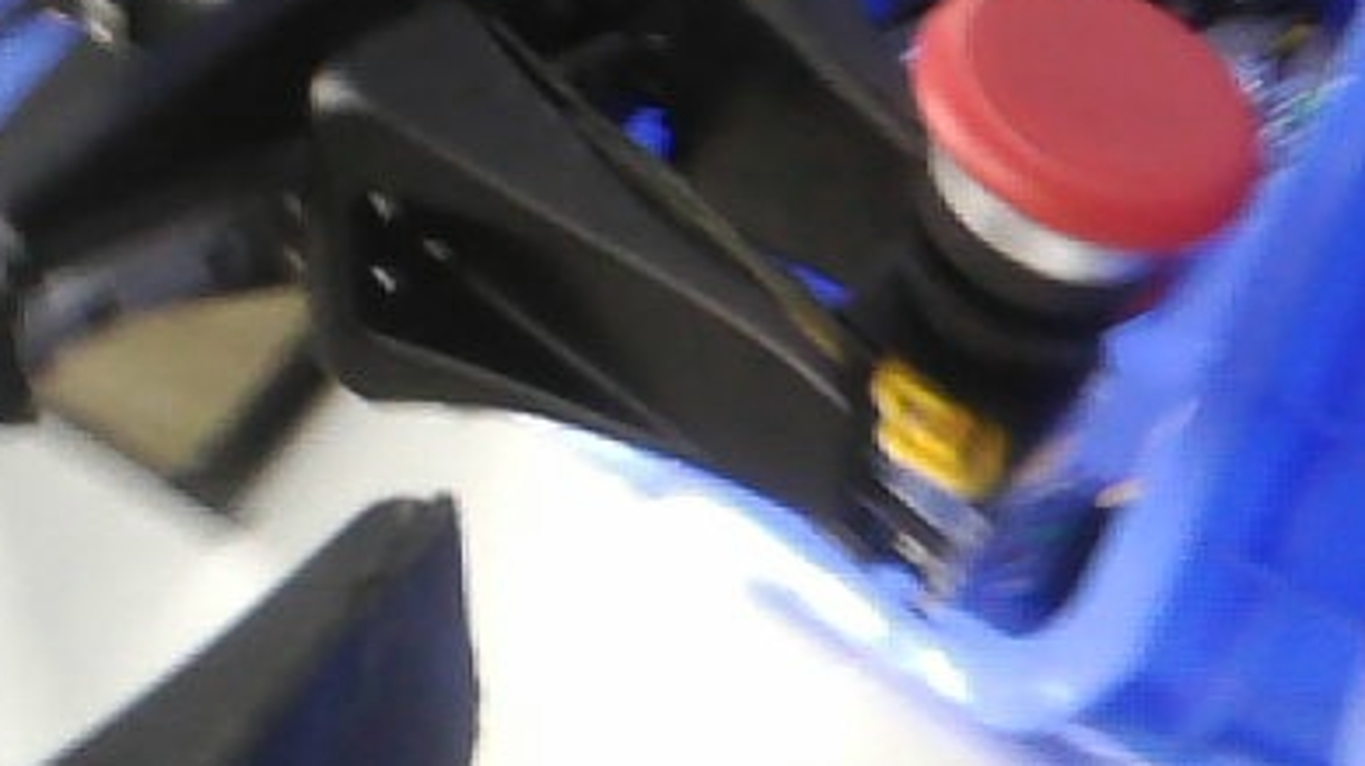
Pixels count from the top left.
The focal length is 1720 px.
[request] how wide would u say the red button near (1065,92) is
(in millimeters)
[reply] about 38 mm
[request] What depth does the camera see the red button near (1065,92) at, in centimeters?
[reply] about 17.7 cm
